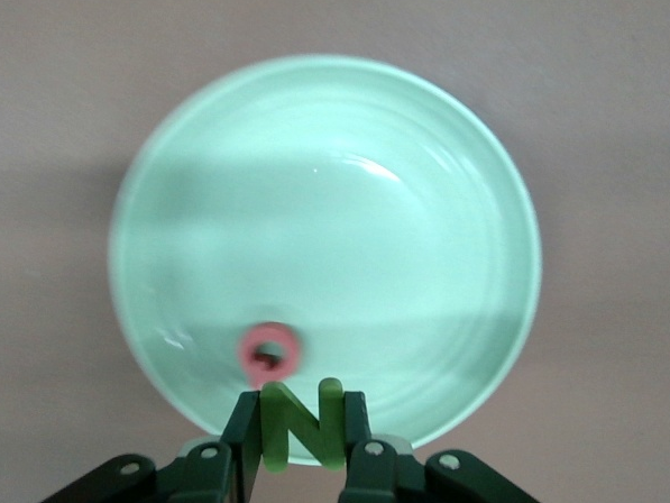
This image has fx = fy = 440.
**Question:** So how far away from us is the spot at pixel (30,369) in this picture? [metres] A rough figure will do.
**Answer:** approximately 0.24 metres

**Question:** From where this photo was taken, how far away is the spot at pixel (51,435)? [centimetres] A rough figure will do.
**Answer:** approximately 25 centimetres

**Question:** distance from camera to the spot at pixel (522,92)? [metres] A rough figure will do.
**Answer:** approximately 0.20 metres

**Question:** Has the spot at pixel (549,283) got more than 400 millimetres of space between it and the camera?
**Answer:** nope

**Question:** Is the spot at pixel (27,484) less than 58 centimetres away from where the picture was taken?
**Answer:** yep

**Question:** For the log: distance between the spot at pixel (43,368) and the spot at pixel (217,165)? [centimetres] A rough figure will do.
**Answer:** approximately 16 centimetres

